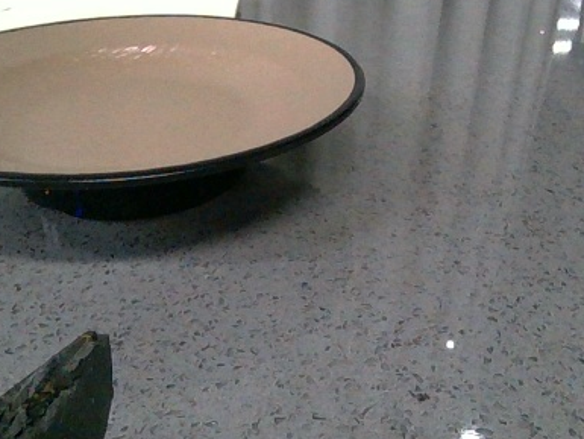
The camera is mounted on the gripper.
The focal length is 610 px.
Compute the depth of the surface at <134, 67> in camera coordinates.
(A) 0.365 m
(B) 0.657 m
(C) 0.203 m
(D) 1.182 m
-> (A) 0.365 m
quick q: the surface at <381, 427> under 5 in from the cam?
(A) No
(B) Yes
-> (A) No
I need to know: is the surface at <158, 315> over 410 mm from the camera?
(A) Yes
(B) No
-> (B) No
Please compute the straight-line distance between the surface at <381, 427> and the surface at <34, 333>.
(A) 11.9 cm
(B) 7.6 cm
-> (A) 11.9 cm
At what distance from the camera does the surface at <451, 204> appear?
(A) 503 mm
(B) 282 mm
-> (B) 282 mm
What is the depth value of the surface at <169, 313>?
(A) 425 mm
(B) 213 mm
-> (B) 213 mm
